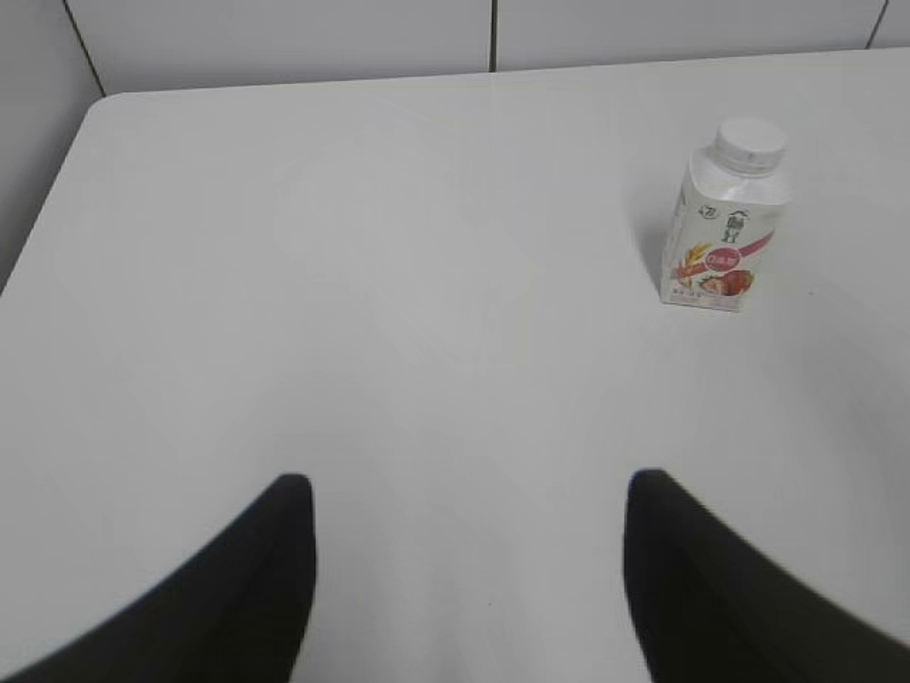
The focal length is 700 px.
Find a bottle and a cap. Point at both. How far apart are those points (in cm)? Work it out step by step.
Bottle: at (734, 195), depth ≈ 37.3 cm
Cap: at (750, 145), depth ≈ 37.1 cm
Gap in the image plane ≈ 2.7 cm
Depth gap = 37.3 − 37.1 = 0.2 cm
Total distance = √(gap in the image plane² + depth gap²) = √(2.7² + 0.2²) = 2.7 cm
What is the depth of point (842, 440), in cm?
35.7
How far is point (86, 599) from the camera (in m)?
0.316
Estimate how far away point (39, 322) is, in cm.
42.6
